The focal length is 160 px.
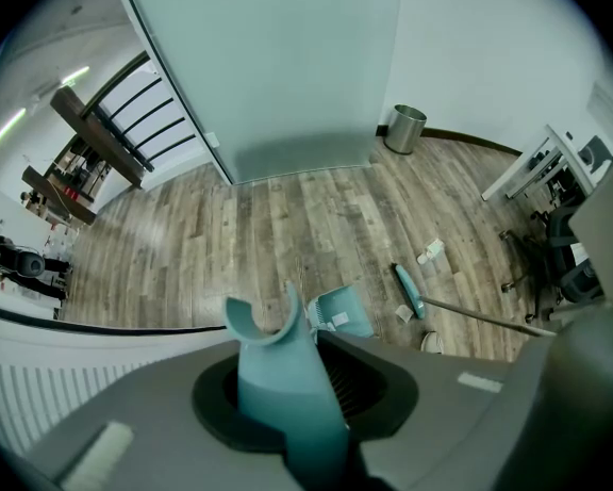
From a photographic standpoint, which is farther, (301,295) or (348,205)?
(348,205)

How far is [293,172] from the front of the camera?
951 mm

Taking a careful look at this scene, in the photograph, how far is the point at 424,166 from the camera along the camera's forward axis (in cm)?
93.8

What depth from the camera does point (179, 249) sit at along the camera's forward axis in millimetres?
822

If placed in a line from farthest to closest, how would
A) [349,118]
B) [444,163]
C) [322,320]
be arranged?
[444,163] > [349,118] > [322,320]

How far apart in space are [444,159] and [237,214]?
1.59m

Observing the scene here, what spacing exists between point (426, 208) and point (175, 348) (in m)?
1.24

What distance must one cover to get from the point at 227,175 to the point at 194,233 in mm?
412

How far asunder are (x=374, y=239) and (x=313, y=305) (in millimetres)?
435

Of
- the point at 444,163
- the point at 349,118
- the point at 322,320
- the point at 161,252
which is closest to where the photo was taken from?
the point at 322,320

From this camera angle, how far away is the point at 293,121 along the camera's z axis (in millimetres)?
658

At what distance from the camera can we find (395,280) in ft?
2.20

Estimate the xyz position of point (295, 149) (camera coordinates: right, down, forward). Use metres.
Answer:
(-0.060, -0.523, 0.804)

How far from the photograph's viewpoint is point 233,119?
598mm

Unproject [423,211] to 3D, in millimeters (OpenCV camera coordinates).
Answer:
(669, -202, 800)

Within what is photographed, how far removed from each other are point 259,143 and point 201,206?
1.817 ft

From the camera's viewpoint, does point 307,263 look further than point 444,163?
No

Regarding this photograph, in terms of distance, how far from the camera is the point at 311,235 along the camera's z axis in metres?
0.79

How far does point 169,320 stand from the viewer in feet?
2.17

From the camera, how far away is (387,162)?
3.151ft

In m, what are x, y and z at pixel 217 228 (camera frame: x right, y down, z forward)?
(-0.509, -0.101, 0.851)

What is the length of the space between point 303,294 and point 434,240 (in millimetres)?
744
